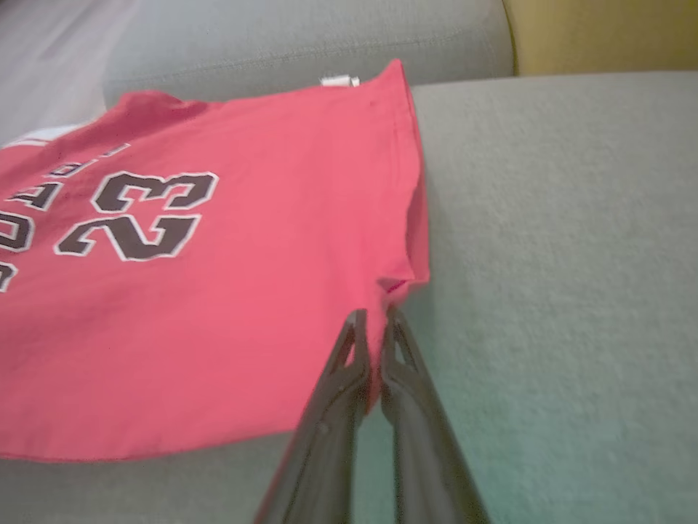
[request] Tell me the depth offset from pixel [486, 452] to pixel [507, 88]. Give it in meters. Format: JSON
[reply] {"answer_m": 0.146}
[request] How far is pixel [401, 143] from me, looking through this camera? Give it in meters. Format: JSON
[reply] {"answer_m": 0.231}
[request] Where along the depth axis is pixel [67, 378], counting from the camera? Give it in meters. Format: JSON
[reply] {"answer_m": 0.161}
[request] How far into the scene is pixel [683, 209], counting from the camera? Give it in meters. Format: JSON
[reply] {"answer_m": 0.186}
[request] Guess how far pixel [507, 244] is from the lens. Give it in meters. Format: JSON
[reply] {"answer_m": 0.190}
